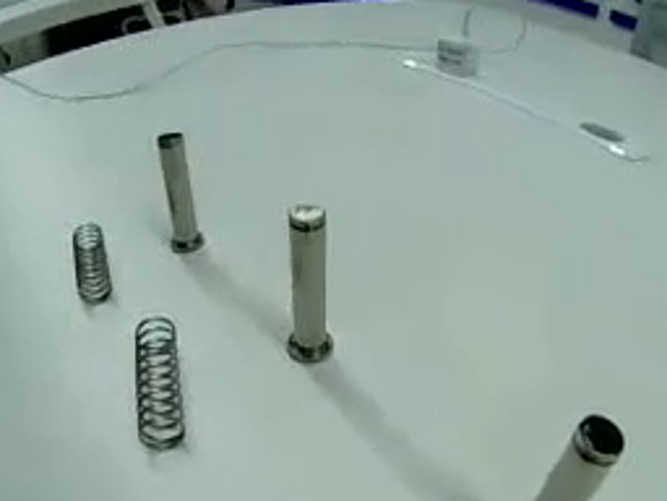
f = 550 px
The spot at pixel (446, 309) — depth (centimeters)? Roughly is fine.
approximately 22 cm
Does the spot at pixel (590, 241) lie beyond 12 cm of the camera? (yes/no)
yes
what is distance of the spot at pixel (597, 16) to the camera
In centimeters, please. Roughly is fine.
approximately 198 cm
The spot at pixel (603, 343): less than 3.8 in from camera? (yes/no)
no
